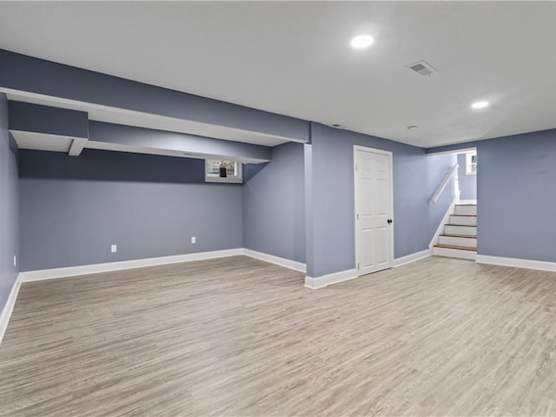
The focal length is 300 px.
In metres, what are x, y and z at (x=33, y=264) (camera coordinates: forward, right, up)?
(5.02, -3.96, -0.91)

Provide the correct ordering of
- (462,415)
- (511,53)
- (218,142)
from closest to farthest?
1. (462,415)
2. (511,53)
3. (218,142)

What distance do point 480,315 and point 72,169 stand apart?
642cm

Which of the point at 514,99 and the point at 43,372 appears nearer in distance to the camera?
the point at 43,372

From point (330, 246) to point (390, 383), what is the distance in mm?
2603

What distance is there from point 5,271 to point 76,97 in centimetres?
218

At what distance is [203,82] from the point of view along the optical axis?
2.93m

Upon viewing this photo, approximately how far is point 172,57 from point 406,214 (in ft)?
16.8

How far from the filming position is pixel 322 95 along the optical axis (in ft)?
10.6

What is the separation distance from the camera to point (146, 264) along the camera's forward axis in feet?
19.5

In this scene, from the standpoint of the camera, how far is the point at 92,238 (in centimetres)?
547

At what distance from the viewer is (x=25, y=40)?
2.22m

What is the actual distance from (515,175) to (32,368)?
7005 millimetres

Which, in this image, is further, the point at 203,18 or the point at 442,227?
the point at 442,227

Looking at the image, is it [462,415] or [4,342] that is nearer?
[462,415]

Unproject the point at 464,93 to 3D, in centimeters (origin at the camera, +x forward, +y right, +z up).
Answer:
(313, 203, 125)

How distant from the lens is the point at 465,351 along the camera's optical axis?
2374 mm

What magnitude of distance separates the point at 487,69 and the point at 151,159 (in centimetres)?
562

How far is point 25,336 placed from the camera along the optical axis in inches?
115

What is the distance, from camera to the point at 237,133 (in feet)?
15.9

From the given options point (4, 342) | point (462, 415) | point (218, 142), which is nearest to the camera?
point (462, 415)

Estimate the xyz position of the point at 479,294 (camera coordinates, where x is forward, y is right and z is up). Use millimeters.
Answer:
(3781, 2649, -1126)

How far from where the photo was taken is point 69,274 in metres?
5.25
